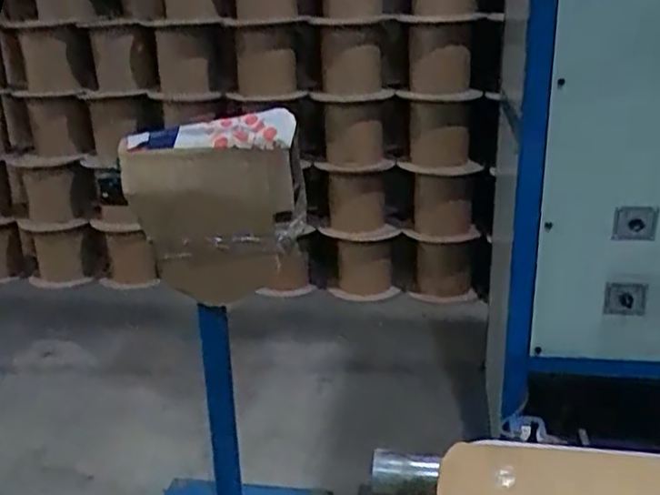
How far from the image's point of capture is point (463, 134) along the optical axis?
259.9 centimetres

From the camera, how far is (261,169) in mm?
1430

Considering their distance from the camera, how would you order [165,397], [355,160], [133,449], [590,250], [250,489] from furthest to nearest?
[355,160], [165,397], [133,449], [250,489], [590,250]

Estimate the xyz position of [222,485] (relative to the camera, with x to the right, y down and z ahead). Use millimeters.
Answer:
(-285, 628, 1858)

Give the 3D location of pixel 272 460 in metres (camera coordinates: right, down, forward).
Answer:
(-0.197, 0.729, 2.403)

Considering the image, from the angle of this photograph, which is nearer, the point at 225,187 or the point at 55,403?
the point at 225,187

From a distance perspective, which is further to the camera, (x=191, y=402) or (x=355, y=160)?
(x=355, y=160)

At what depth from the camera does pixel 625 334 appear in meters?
1.623

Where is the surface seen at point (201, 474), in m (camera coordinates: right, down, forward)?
(-0.382, 0.674, 2.090)

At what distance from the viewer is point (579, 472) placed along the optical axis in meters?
0.906

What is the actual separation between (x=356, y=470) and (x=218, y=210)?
1266 mm

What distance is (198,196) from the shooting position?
57.17 inches

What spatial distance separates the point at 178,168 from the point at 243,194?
14.1 cm

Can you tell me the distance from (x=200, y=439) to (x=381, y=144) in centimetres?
134.3

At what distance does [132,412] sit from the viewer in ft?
8.106

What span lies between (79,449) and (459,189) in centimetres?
168.5

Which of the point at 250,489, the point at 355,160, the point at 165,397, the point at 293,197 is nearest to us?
the point at 293,197

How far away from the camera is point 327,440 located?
2433 millimetres

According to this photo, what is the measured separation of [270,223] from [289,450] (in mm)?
1220

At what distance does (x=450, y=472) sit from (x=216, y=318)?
822mm

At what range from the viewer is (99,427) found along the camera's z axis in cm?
241.4

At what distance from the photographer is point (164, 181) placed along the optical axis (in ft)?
4.683
